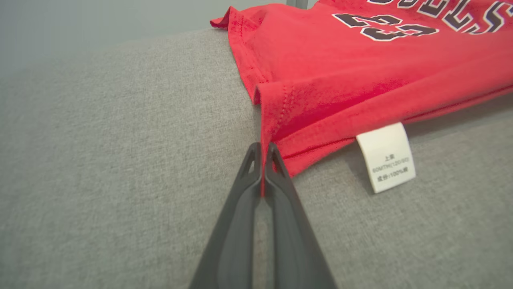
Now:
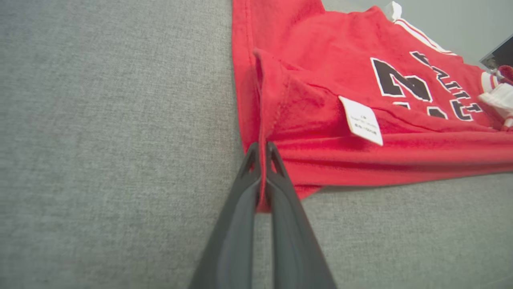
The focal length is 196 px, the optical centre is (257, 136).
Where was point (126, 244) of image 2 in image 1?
out of view
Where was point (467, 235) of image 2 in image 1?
out of view
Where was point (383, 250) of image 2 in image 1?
out of view
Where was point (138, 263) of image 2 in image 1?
out of view
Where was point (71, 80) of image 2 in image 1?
out of view
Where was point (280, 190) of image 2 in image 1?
on the gripper
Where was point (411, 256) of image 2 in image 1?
out of view
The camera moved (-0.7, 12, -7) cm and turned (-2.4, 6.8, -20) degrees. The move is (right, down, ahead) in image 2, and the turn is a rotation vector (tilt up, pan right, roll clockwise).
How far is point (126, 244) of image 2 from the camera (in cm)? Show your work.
Same point in image 1: out of view, so can't triangulate
Estimated depth ≈ 8.5 cm
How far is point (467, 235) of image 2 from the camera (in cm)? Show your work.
Same point in image 1: out of view, so can't triangulate
Estimated depth ≈ 14.5 cm
